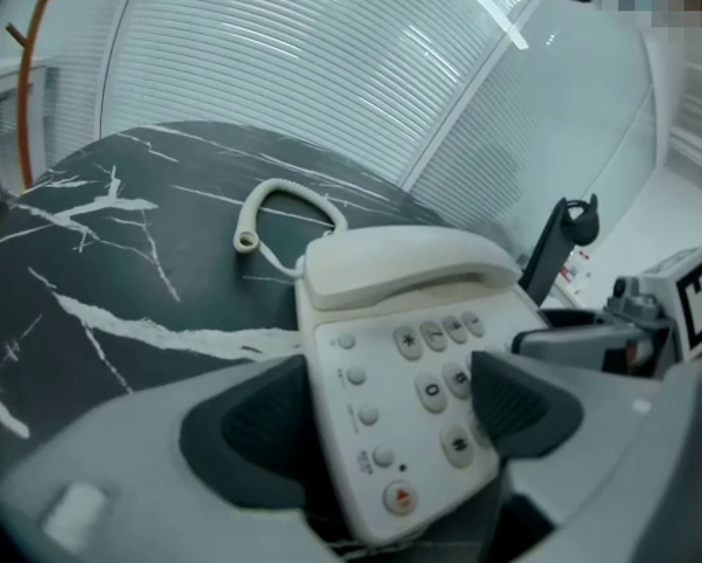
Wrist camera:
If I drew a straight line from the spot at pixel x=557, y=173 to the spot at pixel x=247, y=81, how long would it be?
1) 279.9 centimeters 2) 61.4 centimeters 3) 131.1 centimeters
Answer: 3
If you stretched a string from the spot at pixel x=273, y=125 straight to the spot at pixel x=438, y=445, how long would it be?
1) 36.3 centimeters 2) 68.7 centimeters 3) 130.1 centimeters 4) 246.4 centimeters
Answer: 2
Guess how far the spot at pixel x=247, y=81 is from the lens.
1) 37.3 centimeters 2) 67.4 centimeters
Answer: 1
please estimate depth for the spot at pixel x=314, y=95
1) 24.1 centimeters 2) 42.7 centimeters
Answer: 2
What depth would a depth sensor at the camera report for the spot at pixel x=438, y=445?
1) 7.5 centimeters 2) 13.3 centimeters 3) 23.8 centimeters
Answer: 1
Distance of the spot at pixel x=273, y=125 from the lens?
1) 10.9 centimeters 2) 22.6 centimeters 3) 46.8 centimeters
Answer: 3
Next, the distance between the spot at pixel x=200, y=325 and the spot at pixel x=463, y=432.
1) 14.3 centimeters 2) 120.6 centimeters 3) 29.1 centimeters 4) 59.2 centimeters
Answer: 1
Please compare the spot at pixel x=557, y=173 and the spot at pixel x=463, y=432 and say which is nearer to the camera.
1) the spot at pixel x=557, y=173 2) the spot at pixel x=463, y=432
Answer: 2
